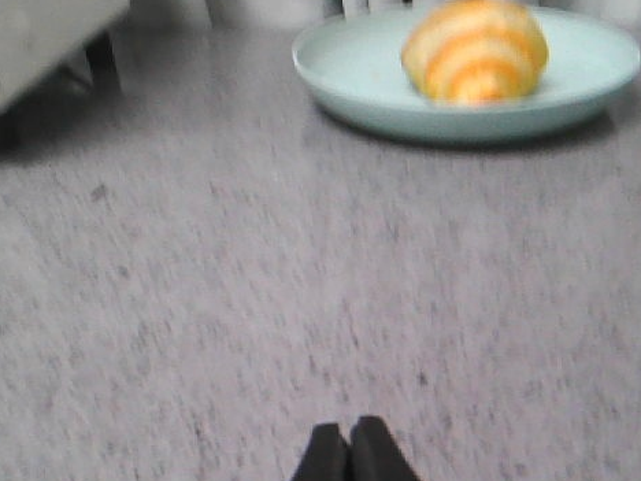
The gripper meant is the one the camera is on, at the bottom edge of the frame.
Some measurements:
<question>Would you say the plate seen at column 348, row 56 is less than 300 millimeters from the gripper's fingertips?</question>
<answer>no</answer>
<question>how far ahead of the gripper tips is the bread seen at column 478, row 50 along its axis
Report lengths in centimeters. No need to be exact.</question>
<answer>about 29 centimeters</answer>
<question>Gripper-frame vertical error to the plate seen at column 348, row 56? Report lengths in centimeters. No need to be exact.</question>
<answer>6 centimeters up</answer>
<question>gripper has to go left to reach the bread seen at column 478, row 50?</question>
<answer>no</answer>
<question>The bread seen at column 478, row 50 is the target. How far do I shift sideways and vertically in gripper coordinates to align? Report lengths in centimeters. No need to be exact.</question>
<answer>7 centimeters right; 6 centimeters up</answer>
